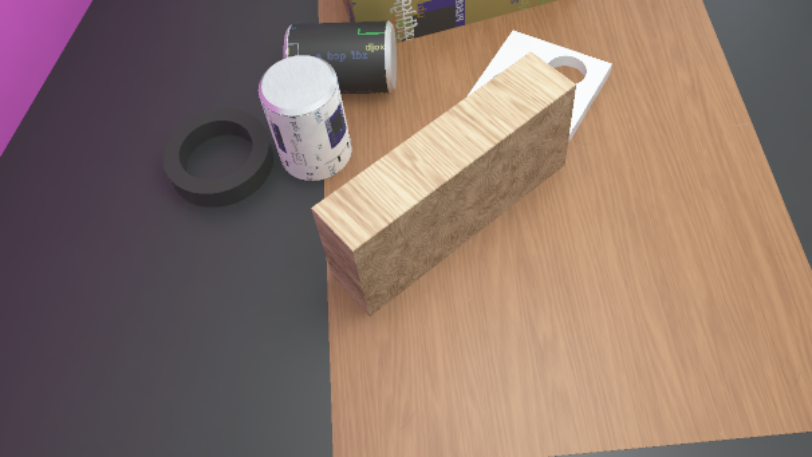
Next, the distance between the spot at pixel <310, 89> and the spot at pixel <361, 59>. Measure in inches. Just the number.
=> 3.9
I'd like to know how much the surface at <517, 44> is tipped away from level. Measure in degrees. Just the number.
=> 0
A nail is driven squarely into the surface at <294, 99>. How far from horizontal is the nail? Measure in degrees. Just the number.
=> 90
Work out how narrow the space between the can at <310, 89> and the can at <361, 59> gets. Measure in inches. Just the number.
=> 0.9
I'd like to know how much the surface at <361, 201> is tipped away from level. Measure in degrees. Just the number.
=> 0
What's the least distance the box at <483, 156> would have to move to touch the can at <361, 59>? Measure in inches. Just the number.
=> 4.8
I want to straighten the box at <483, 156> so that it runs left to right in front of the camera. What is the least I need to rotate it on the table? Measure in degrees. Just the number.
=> 40
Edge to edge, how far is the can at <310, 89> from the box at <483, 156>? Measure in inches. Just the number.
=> 3.5
